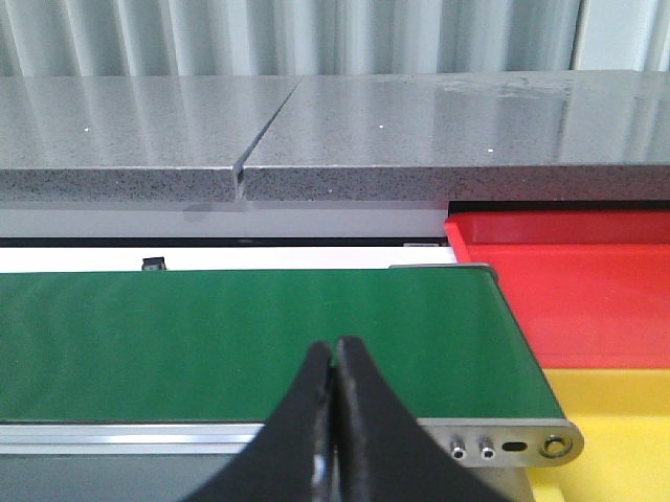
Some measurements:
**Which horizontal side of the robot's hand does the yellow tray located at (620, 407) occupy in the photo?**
right

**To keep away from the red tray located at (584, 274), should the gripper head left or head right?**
left

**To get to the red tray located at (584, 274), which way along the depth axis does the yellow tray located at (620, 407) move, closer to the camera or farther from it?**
farther

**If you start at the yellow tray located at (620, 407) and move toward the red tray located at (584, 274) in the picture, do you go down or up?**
up

